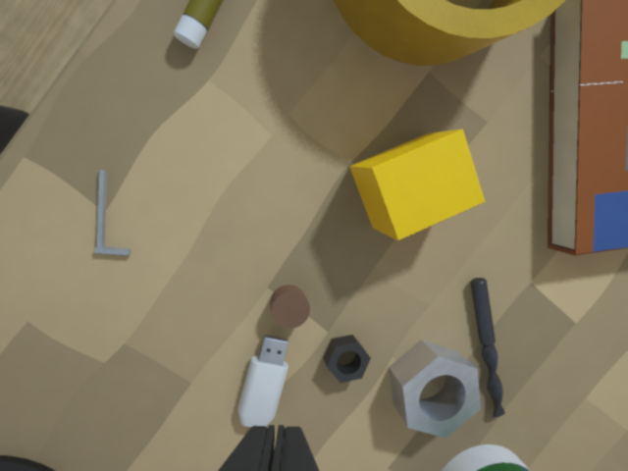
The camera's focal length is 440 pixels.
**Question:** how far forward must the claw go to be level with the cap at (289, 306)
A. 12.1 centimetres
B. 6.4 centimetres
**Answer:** B.

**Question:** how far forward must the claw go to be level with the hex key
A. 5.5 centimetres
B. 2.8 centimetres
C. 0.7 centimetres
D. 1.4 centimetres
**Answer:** A.

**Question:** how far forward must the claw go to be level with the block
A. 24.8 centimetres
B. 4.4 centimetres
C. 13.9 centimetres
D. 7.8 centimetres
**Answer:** B.

